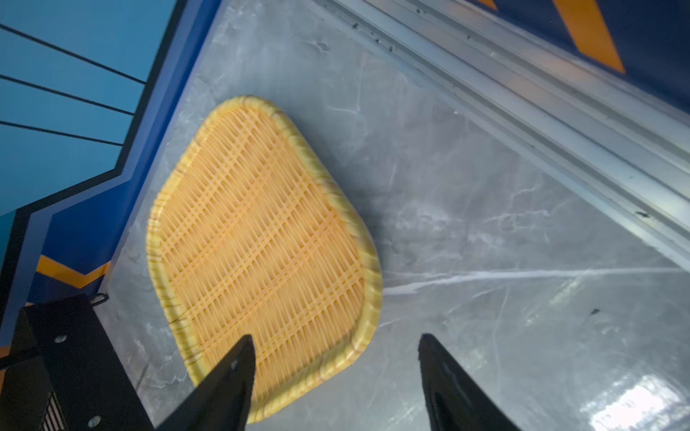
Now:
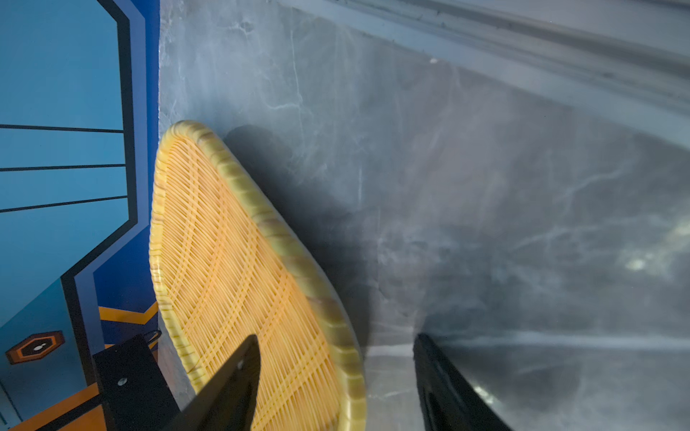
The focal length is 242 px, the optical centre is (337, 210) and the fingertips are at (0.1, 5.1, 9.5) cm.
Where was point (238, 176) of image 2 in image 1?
[305, 147]
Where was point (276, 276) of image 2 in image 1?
[310, 230]
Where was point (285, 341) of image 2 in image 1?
[301, 286]
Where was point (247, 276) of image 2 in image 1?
[270, 232]
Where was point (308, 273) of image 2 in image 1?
[356, 222]
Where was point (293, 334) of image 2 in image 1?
[313, 278]
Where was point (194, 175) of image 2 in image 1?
[241, 141]
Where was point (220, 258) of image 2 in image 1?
[240, 216]
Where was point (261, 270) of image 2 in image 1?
[291, 227]
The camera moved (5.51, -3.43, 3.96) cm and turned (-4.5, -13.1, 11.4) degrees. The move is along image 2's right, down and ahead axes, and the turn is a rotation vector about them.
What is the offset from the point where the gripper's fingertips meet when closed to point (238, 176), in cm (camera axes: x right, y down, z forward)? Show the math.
In image 1: (305, 147)
Lens distortion: small
Without the rotation = (305, 147) rotated by (4.5, 13.1, -11.4) degrees = (346, 129)
Parallax in x = 346 - 238 = 108 px
Pixels from centre = 346 - 337 = 9 px
Depth = (focal length * move right - pixels from centre * move ahead) / parallax = (242 * 5.51 - 9 * 3.96) / 108 = (1333.42 - 35.64) / 108 = 1297.78 / 108 = 12.0 cm
Right of the camera = (x - centre x) * depth / focal length = (238 - 337) * 12.0 / 242 = -4.9 cm
Down from the camera = (y - centre y) * depth / focal length = (176 - 210) * 12.0 / 242 = -1.7 cm
Offset = (right, down, depth) - fingertips = (-4.9, -1.7, 12.0) - (0.1, 5.1, 9.5) = (-5.0, -6.8, 2.5) cm
If I closed now, would that point be between the fingertips? no
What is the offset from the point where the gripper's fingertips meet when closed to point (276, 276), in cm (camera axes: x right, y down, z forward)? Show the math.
In image 1: (310, 230)
Lens distortion: small
Without the rotation = (310, 230) rotated by (4.5, 13.1, -11.4) degrees = (368, 210)
Parallax in x = 368 - 276 = 92 px
Pixels from centre = 368 - 337 = 31 px
Depth = (focal length * move right - pixels from centre * move ahead) / parallax = (242 * 5.51 - 31 * 3.96) / 92 = (1333.42 - 122.76) / 92 = 1210.66 / 92 = 13.2 cm
Right of the camera: about -3.3 cm
Down from the camera: about 3.3 cm
Offset = (right, down, depth) - fingertips = (-3.3, 3.3, 13.2) - (0.1, 5.1, 9.5) = (-3.4, -1.8, 3.7) cm
If I closed now, would that point be between the fingertips? no
